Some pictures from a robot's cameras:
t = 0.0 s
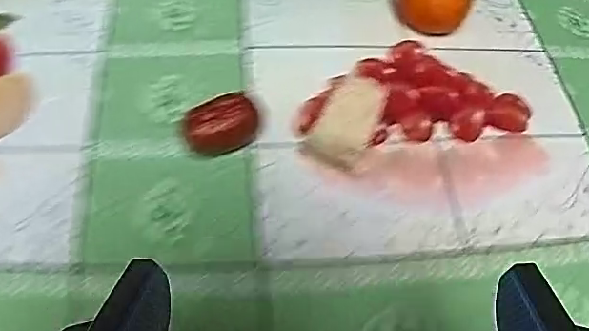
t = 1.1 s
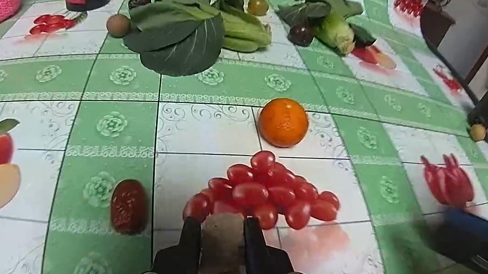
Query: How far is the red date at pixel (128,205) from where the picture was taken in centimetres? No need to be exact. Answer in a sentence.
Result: That's 13 centimeters.
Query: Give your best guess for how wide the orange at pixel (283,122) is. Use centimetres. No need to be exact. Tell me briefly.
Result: Around 3 centimeters across.
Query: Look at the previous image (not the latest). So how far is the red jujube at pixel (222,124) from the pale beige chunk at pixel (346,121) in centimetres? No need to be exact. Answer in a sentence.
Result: My estimate is 4 centimeters.
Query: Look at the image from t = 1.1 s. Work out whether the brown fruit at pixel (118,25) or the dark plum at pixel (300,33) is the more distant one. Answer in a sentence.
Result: The more distant is the dark plum.
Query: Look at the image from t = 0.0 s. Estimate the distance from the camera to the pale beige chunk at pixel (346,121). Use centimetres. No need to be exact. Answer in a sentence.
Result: The depth is 19 centimeters.
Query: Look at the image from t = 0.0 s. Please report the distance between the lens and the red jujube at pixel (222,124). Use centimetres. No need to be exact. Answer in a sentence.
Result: Its depth is about 19 centimeters.
